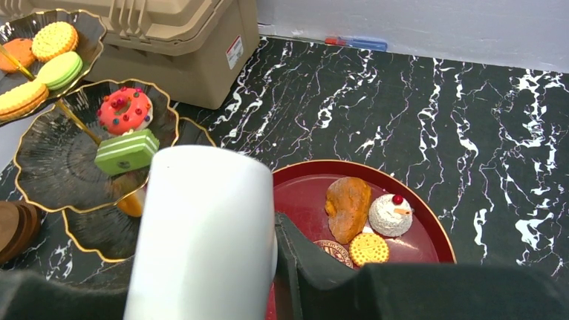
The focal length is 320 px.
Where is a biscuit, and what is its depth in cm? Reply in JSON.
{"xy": [368, 250], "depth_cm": 41.0}
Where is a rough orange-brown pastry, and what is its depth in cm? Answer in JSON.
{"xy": [349, 192], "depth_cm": 44.5}
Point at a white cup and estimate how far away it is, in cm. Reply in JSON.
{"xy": [206, 249], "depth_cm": 7.8}
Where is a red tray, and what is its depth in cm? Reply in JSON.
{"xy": [303, 180], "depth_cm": 49.1}
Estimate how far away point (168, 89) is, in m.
0.59
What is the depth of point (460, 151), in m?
0.47
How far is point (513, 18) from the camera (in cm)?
48.4
